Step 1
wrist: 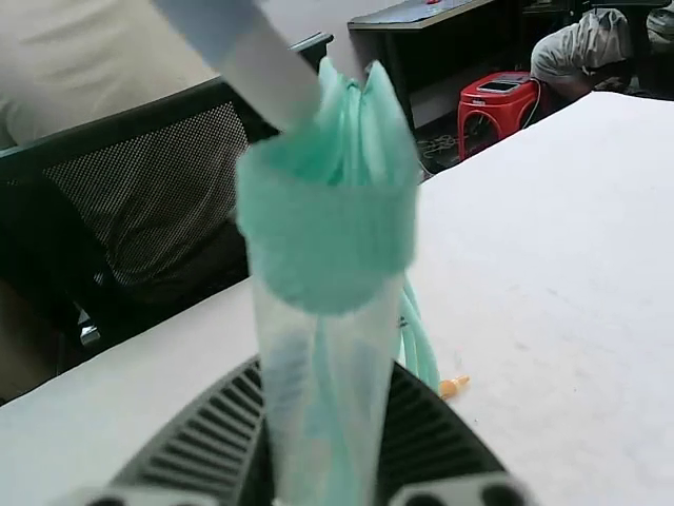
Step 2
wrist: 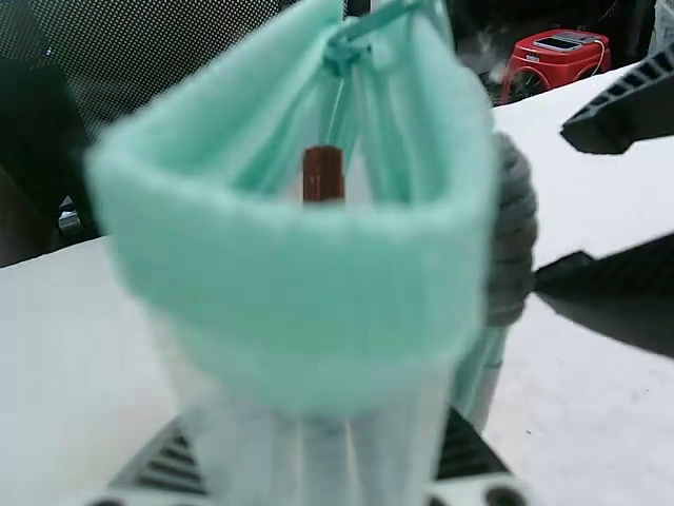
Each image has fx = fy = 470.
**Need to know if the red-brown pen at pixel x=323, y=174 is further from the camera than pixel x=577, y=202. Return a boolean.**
False

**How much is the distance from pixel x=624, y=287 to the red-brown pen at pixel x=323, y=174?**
About 64 mm apart.

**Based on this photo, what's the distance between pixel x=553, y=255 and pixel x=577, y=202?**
I'd say 73 mm.

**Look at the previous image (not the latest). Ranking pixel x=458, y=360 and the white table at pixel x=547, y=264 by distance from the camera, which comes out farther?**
The farther one is the white table at pixel x=547, y=264.

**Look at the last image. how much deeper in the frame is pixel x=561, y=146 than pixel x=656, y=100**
Around 328 mm deeper.

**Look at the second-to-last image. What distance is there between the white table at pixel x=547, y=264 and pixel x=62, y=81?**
roughly 756 mm

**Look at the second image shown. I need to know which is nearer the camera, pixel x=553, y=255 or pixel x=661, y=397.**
Pixel x=661, y=397 sits closer.

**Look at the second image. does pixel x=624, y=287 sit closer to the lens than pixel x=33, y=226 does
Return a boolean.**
True

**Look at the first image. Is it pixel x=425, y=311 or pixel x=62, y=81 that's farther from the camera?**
The farther one is pixel x=62, y=81.

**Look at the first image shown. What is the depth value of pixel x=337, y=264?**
Pixel x=337, y=264 sits about 80 mm away.

